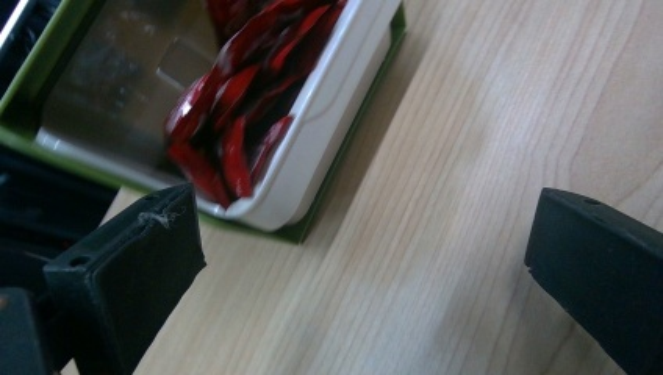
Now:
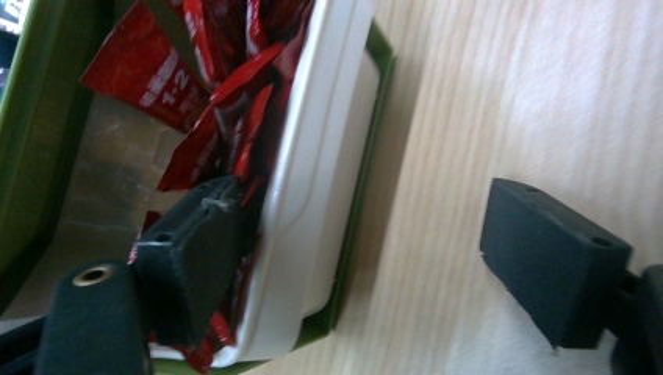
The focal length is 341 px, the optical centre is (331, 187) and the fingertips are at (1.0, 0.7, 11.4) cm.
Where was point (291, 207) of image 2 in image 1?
[319, 105]
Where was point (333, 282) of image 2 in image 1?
[313, 200]
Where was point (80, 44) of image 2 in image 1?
out of view
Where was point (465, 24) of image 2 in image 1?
[470, 18]
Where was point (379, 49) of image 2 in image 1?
[397, 22]
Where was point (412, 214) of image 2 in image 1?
[394, 154]
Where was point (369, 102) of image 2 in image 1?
[379, 60]
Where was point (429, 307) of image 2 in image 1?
[395, 221]
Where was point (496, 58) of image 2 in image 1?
[488, 47]
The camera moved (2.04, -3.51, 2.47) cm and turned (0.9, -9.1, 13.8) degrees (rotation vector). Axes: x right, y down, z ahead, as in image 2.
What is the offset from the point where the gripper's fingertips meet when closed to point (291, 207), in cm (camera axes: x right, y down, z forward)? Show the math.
Same point in image 1: (319, 105)
Lens distortion: small
With the camera's turn undone = (319, 105) rotated by (-0.9, 9.1, -13.8) degrees = (354, 109)
Parallax in y = 109 − 207 = -98 px
Pixels from centre = 109 − 187 = -78 px
Depth = (focal length × move down − pixels from centre × move ahead) ÷ parallax = (341 × (-3.51) − (-78) × 2.47) ÷ (-98) = (-1196.91 − (-192.66)) ÷ (-98) = -1004.25 ÷ (-98) = 10.2 cm
Right of the camera = (x − centre x) × depth ÷ focal length = (291 − 331) × 10.2 ÷ 341 = -1.2 cm
Down from the camera = (y − centre y) × depth ÷ focal length = (207 − 187) × 10.2 ÷ 341 = 0.6 cm
From the fingertips = (right, down, depth) − fingertips = (-1.2, 0.6, 10.2) − (1.0, 0.7, 11.4) = (-2.2, -0.1, -1.2) cm
Is that point where the fingertips would close? maybe
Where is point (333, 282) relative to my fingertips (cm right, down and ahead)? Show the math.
Same point in image 1: (313, 200)
Lens distortion: small
With the camera's turn undone = (313, 200) rotated by (-0.9, 9.1, -13.8) degrees = (371, 203)
Parallax in y = 203 − 282 = -79 px
Pixels from centre = 203 − 187 = 16 px
Depth = (focal length × move down − pixels from centre × move ahead) ÷ parallax = (341 × (-3.51) − 16 × 2.47) ÷ (-79) = (-1196.91 − 39.52) ÷ (-79) = -1236.43 ÷ (-79) = 15.7 cm
Right of the camera = (x − centre x) × depth ÷ focal length = (333 − 331) × 15.7 ÷ 341 = 0.1 cm
Down from the camera = (y − centre y) × depth ÷ focal length = (282 − 187) × 15.7 ÷ 341 = 4.4 cm
From the fingertips = (right, down, depth) − fingertips = (0.1, 4.4, 15.7) − (1.0, 0.7, 11.4) = (-0.9, 3.7, 4.3) cm
Is that point where the fingertips would close? no
